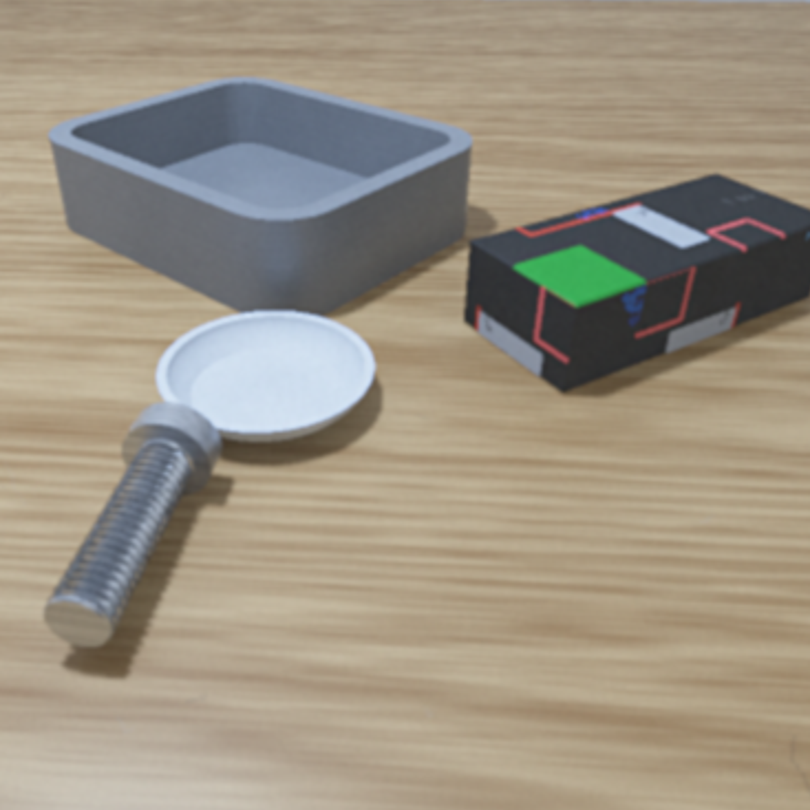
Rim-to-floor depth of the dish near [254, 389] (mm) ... 9 mm
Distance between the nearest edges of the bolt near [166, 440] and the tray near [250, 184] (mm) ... 84 mm
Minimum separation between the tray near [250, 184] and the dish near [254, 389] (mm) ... 12 mm
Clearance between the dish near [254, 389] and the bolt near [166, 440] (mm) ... 6 mm
